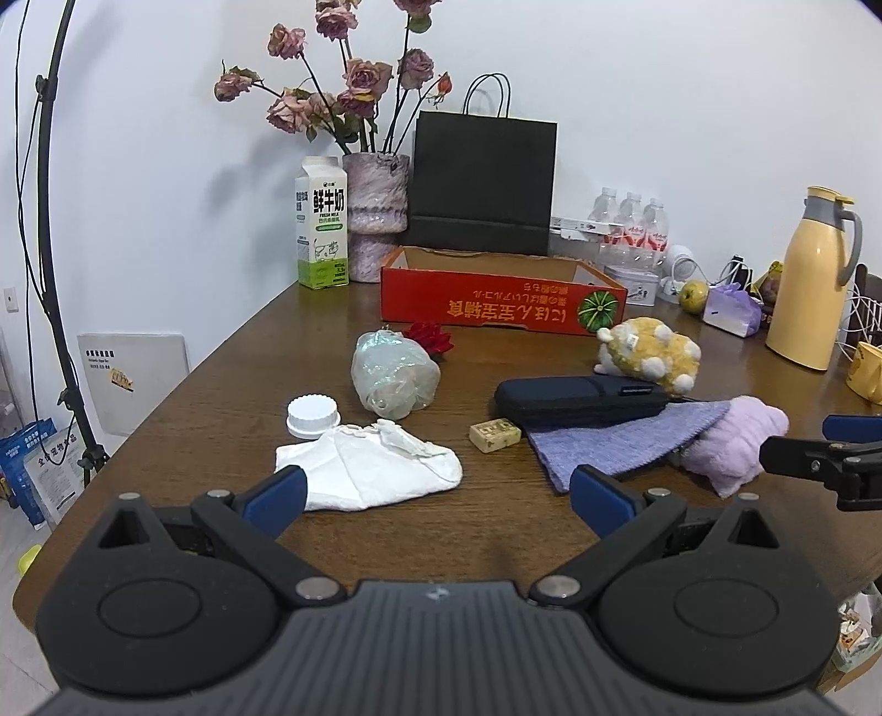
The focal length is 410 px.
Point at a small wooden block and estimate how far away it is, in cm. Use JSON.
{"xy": [495, 435], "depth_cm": 28.4}
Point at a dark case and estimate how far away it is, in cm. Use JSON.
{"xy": [579, 400], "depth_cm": 29.0}
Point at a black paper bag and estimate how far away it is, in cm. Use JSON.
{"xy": [483, 185], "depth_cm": 68.3}
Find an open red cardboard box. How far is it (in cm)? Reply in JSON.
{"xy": [496, 306], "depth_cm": 52.0}
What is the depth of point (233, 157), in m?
0.731
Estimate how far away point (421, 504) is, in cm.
23.4
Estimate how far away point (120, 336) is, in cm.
86.5
